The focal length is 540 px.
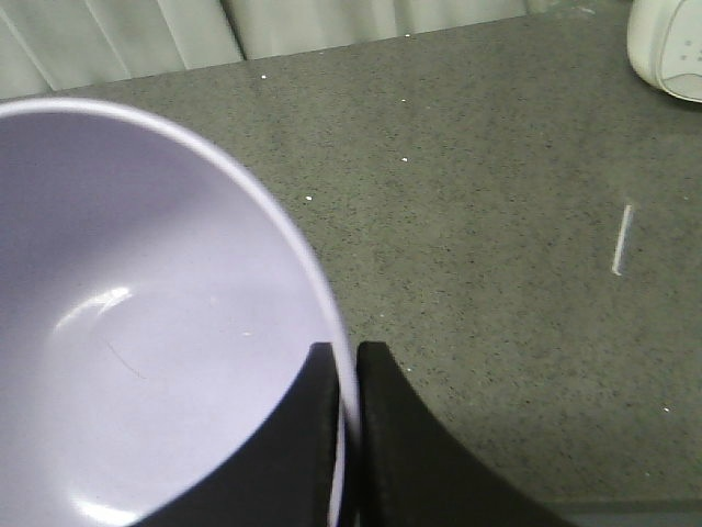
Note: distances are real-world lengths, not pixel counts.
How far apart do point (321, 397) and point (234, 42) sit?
2.651 ft

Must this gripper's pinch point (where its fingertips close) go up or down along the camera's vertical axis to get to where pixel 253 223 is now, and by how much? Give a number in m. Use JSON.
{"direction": "up", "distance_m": 0.036}

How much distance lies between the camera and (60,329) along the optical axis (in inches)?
6.54

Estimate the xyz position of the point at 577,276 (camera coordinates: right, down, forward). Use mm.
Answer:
(205, 28, 491)

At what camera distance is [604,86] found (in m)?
0.643

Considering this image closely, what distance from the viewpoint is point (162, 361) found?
6.44 inches

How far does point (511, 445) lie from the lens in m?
0.411

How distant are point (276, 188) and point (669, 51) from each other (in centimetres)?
43.3

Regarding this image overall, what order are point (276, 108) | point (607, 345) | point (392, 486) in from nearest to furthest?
point (392, 486) < point (607, 345) < point (276, 108)

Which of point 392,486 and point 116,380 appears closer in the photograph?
point 392,486

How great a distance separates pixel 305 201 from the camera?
0.615m

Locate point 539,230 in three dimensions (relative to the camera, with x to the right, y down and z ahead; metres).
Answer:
(0.185, -0.015, 0.531)

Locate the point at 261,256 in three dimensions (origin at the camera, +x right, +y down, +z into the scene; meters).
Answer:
(-0.024, 0.003, 0.150)

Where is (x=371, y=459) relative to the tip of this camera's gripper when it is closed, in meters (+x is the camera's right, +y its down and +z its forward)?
(0.003, 0.002, -0.038)

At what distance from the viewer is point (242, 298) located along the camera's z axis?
0.518 ft

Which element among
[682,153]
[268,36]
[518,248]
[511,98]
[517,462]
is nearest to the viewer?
[517,462]

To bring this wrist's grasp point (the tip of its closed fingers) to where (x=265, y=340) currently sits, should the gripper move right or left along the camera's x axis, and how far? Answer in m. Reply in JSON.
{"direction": "left", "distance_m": 0.024}

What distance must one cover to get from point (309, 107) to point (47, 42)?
42.7cm

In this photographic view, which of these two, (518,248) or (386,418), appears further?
(518,248)

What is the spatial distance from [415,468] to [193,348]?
0.107 m

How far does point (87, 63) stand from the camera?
2.795ft

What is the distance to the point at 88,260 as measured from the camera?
0.162 metres

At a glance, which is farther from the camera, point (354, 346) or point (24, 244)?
point (354, 346)

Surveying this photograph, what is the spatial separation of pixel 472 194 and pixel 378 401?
0.506 meters

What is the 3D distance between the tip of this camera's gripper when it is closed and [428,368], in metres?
0.355

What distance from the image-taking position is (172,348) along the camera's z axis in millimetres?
164

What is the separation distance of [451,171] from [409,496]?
559 millimetres
